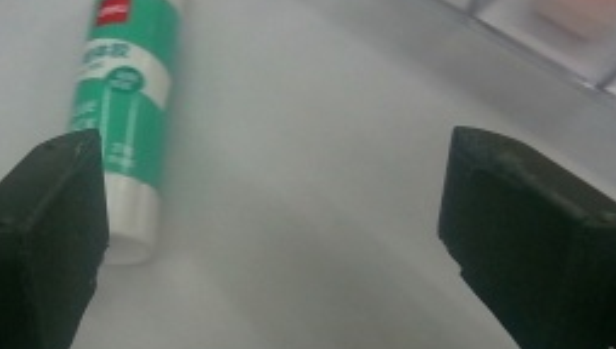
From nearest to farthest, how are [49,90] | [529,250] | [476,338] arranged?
[529,250], [476,338], [49,90]

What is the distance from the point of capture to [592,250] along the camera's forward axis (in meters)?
0.07

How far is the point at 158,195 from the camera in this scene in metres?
0.12

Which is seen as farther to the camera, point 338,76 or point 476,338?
point 338,76

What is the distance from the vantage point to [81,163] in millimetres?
82

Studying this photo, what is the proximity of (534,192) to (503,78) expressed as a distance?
0.09 meters

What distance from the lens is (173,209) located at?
0.14m

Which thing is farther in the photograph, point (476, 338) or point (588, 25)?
point (588, 25)

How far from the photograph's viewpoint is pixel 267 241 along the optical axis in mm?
132

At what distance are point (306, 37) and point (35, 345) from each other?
0.12 m

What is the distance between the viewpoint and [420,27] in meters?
0.17

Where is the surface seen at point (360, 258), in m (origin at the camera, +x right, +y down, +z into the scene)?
(0.012, 0.020, 0.132)

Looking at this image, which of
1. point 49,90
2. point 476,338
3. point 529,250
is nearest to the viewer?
point 529,250

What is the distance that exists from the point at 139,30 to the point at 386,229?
0.08 metres

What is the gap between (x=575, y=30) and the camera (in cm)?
15.9

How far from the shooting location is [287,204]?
137mm

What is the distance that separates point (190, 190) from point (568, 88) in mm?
109

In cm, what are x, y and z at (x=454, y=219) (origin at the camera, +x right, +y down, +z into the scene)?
(2.6, 0.8, 9.9)

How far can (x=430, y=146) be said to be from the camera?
0.482 ft

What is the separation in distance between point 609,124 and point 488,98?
3.1 cm

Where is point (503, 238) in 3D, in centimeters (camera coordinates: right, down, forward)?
(3.0, 1.0, 8.7)

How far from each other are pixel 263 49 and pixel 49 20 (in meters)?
0.07

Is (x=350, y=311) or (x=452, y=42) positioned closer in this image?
(x=350, y=311)
